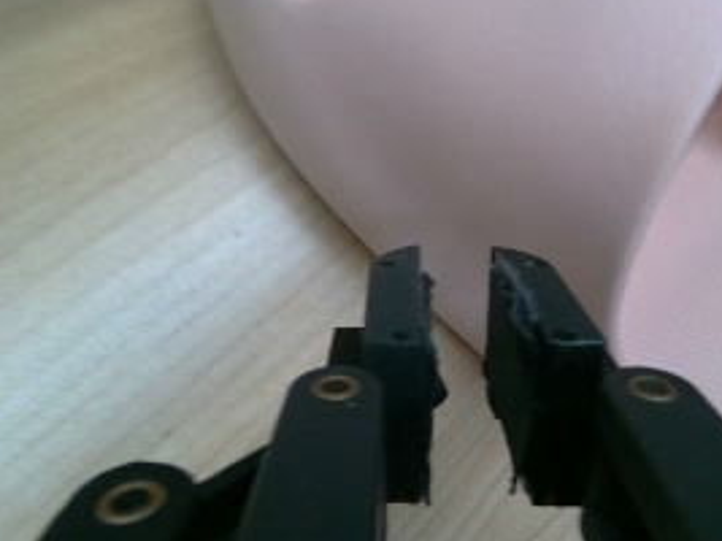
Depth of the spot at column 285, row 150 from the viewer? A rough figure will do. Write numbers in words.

Fifteen centimetres

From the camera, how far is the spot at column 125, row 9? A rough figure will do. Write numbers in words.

Sixteen centimetres

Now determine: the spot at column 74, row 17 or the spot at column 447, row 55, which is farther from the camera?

The spot at column 74, row 17

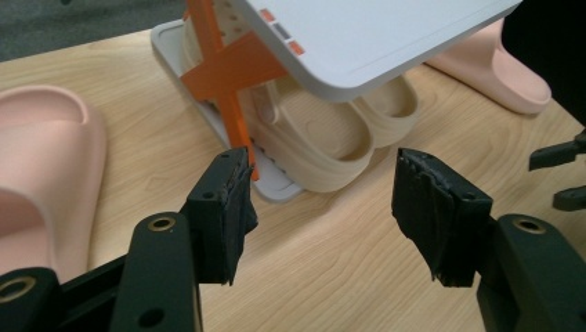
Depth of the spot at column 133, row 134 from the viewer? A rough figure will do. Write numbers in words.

Thirty centimetres

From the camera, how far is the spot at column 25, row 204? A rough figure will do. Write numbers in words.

Twenty-two centimetres

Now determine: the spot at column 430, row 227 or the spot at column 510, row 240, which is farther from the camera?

The spot at column 430, row 227

